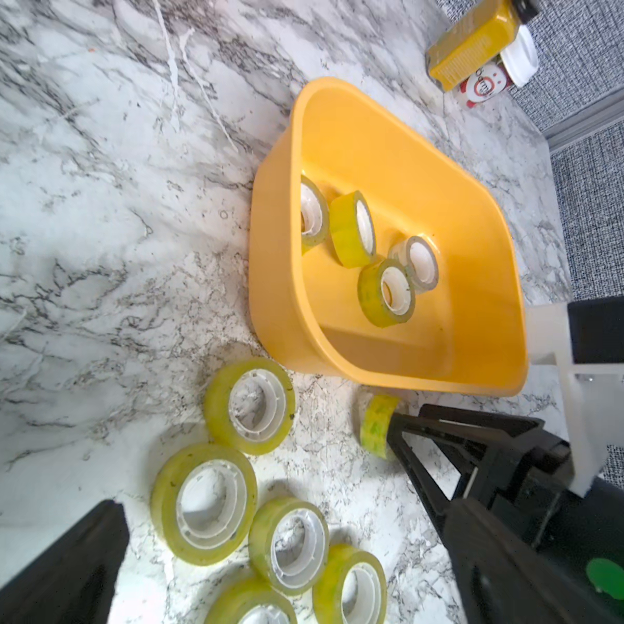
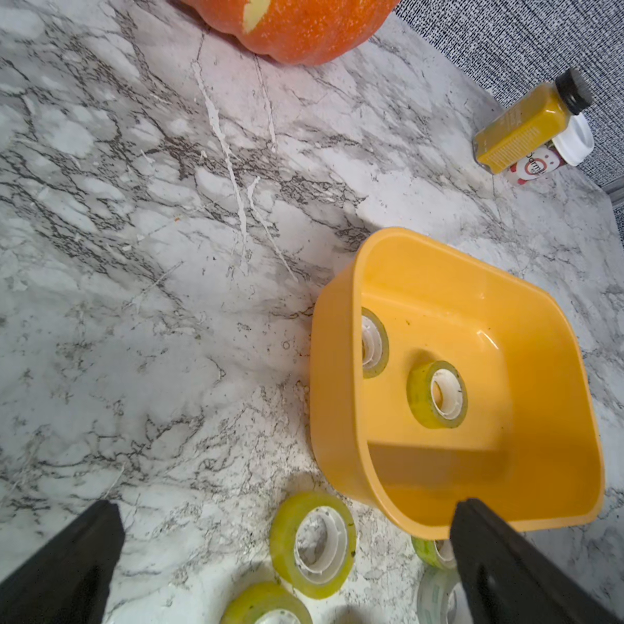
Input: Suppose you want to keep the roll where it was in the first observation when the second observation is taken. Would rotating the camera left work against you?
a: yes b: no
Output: a
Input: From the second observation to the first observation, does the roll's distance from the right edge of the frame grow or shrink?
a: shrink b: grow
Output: b
